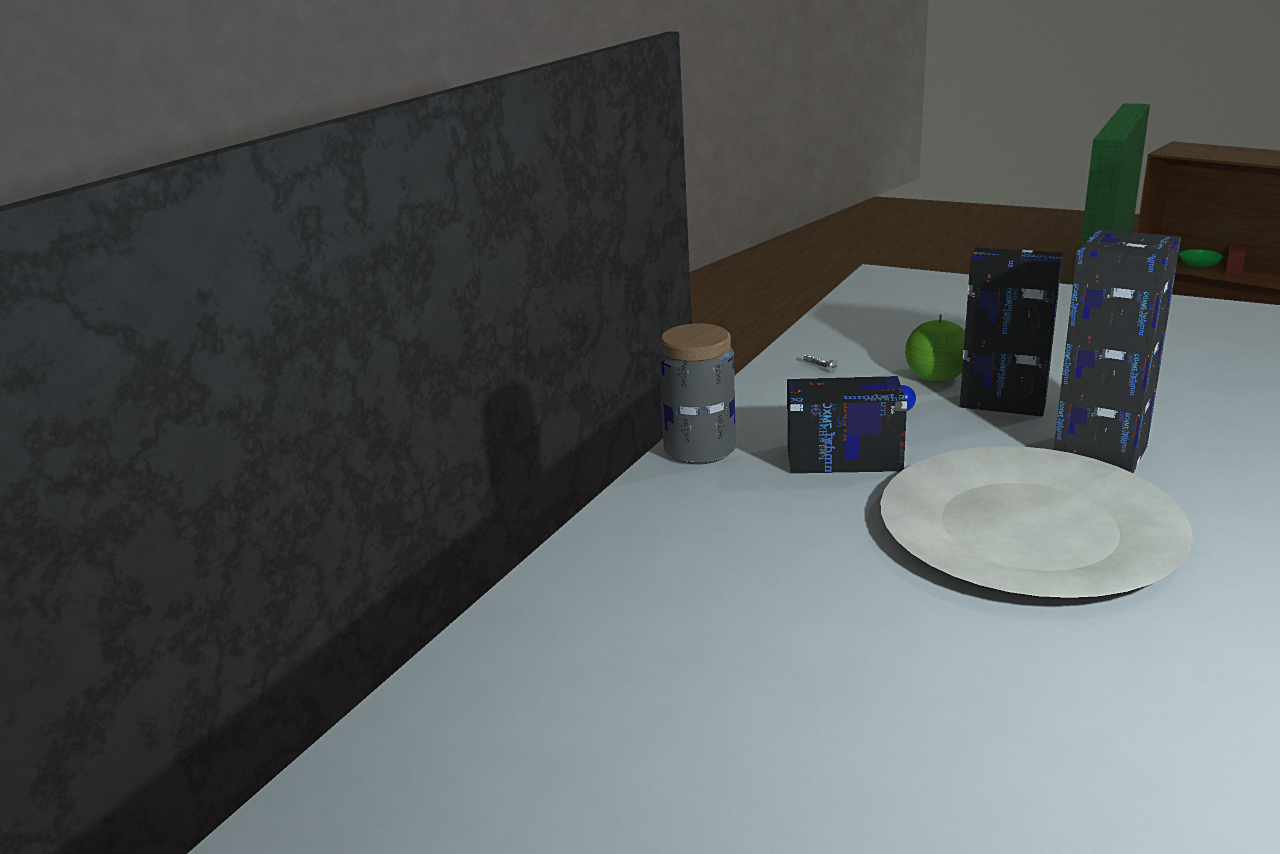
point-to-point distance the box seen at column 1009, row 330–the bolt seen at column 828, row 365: 23.5 centimeters
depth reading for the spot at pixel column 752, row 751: 74.3 centimeters
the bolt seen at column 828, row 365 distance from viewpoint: 131.5 centimeters
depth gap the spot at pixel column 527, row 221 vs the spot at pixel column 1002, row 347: 27.4 centimeters
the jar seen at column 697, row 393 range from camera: 108.5 centimeters
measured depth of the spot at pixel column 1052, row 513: 98.9 centimeters
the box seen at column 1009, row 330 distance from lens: 115.1 centimeters
